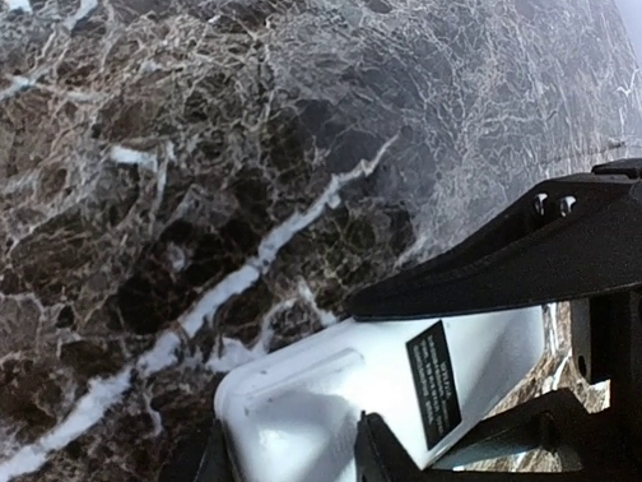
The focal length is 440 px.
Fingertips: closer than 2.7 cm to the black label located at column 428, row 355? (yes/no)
No

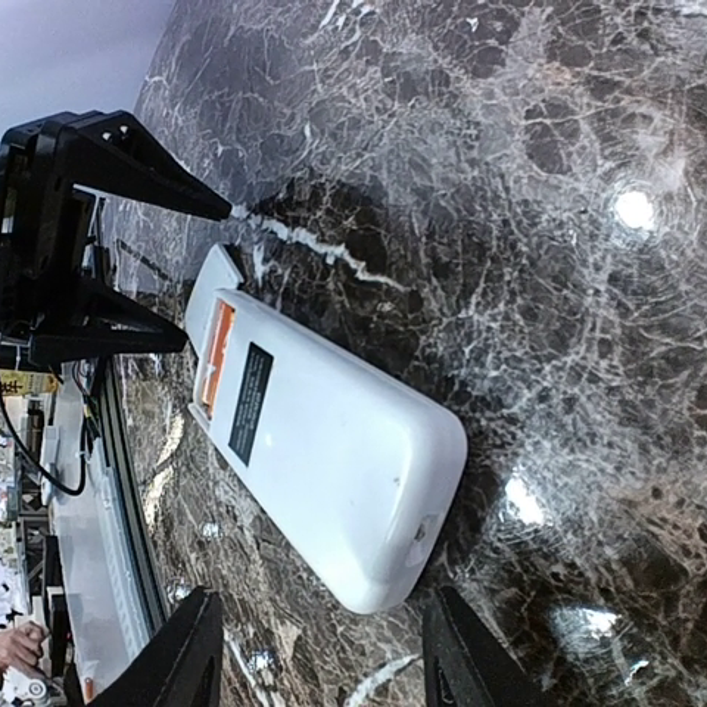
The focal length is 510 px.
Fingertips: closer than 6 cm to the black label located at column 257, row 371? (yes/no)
No

